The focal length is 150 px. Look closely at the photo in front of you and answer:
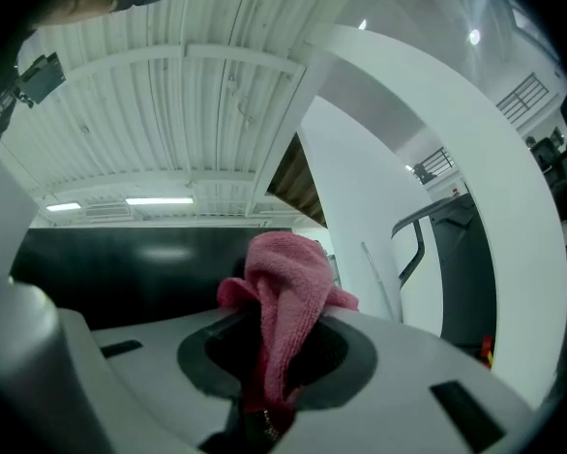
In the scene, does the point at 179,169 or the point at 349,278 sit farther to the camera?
the point at 179,169

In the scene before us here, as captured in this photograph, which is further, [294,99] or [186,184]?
[186,184]

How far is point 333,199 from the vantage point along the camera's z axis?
1.166 meters

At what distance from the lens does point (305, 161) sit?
2089 millimetres

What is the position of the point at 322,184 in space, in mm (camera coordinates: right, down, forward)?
(330, -359, 1196)

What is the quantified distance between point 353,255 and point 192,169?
8.241ft

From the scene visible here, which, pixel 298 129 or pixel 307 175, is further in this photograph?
pixel 307 175

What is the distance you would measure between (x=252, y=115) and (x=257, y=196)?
4.796 feet

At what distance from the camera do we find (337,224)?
108.4 cm

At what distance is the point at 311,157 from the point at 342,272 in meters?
1.058

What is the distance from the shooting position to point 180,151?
1.674 meters

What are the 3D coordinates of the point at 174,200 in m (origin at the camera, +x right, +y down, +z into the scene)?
(-1.827, -0.452, 2.106)

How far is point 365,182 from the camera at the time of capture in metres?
1.490

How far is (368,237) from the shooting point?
1148 mm

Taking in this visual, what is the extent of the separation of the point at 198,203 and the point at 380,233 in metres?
3.318

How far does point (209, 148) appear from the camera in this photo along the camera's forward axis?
1.787 m

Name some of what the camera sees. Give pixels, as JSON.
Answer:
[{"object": "glossy black fridge", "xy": [115, 265]}, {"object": "cloth", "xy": [285, 295]}]

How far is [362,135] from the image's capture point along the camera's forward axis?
218.6cm
